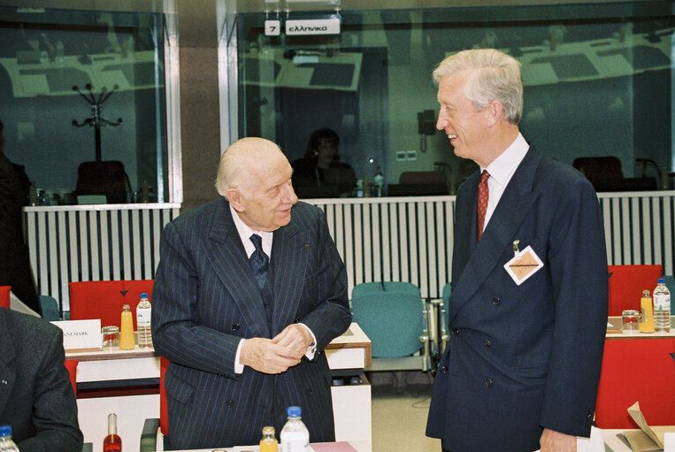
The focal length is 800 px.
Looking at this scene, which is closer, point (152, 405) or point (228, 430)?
point (228, 430)

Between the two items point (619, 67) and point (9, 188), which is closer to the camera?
point (9, 188)

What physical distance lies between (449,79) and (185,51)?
6814 millimetres

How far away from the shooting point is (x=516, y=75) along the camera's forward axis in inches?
86.0

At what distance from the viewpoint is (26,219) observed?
26.7ft

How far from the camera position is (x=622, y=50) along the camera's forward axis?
900cm

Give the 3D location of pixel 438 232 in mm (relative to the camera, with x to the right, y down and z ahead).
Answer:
(1082, 66, 8563)

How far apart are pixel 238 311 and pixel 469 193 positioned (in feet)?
2.69

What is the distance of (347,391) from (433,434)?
205 cm

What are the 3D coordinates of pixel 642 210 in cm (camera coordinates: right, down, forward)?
(327, -17, 854)

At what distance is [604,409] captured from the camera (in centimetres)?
341

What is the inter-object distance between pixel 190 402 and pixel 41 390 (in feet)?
1.67

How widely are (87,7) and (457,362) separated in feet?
23.3

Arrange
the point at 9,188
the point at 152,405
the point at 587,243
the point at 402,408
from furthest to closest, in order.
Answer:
the point at 402,408, the point at 9,188, the point at 152,405, the point at 587,243

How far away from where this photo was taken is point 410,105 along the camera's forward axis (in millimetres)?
9023

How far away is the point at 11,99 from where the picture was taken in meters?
8.50

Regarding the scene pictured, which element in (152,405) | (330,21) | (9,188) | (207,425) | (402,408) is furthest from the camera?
(330,21)

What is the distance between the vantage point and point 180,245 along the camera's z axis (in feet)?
8.50

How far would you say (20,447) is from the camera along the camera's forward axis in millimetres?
2112

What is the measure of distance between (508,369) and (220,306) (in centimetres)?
93

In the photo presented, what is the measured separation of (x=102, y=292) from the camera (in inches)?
210

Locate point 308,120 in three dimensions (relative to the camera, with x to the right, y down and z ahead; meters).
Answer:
(-0.33, -1.19, 9.00)
